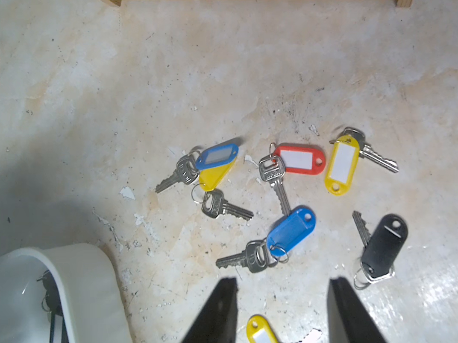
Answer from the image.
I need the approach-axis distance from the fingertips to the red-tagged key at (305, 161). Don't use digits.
one hundred fifty-six millimetres

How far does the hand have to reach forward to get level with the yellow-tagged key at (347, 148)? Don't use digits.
one hundred fifty-two millimetres

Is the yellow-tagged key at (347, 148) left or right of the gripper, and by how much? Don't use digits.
right by sixty-five millimetres

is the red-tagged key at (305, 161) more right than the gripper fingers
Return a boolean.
true

